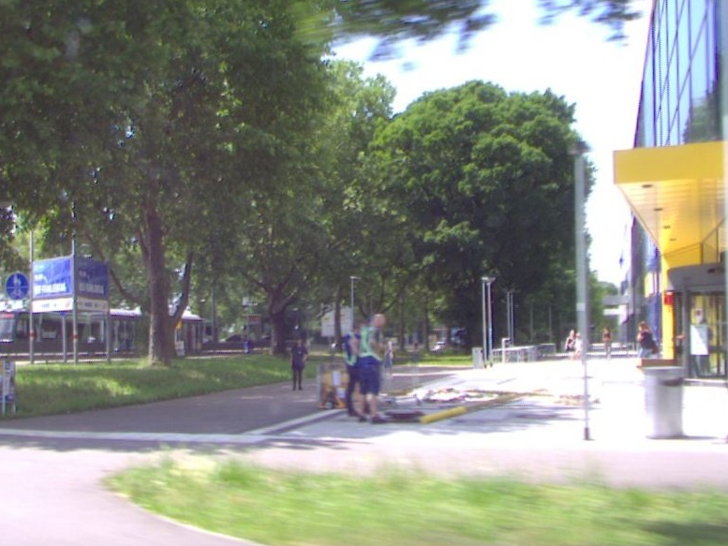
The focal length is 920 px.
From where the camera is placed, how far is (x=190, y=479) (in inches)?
310

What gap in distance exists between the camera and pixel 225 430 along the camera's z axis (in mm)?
15490

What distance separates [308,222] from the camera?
176 ft

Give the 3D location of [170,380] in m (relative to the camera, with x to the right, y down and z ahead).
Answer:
(-6.49, 3.47, 30.16)

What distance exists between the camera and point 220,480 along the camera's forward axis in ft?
28.1

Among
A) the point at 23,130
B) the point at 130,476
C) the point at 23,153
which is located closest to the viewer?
the point at 130,476

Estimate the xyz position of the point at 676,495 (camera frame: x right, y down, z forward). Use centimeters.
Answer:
(276, 194, 861)

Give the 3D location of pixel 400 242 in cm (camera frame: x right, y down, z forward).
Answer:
(216, -183, 5919)

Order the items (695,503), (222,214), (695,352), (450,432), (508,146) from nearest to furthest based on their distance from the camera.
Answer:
(695,503)
(450,432)
(695,352)
(222,214)
(508,146)

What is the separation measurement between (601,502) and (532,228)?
52.7 m

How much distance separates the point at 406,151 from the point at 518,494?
5575 centimetres

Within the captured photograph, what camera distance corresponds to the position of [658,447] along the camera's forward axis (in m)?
13.0

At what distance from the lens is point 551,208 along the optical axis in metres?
57.5

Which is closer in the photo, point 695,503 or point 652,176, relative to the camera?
point 695,503

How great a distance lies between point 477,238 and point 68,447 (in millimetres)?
45305

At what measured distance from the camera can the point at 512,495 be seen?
322 inches

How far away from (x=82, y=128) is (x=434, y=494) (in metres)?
15.8

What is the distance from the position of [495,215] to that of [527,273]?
27.0 ft

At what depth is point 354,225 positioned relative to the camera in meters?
59.1

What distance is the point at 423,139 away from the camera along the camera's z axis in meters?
70.9

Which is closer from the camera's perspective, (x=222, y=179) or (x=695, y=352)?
(x=695, y=352)

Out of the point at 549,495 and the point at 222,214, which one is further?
the point at 222,214

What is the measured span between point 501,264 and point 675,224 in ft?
110
